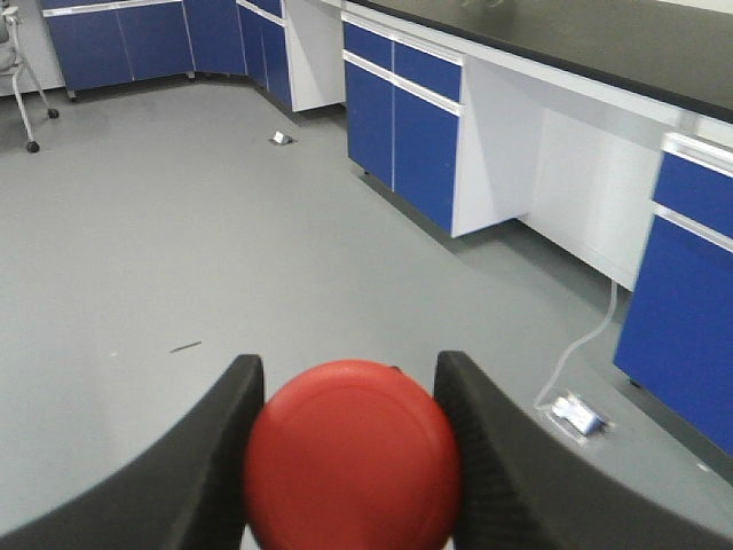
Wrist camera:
the surface at [298, 210] range from camera: 225 cm
the surface at [325, 175] range from camera: 250 cm
the red button located at [352, 460] range from camera: 10 cm
the surface at [463, 260] range from camera: 192 cm
the surface at [270, 248] range from camera: 203 cm
the surface at [501, 115] range from camera: 174 cm
the surface at [289, 228] distance from lens: 214 cm
the surface at [235, 311] depth from viewpoint: 174 cm
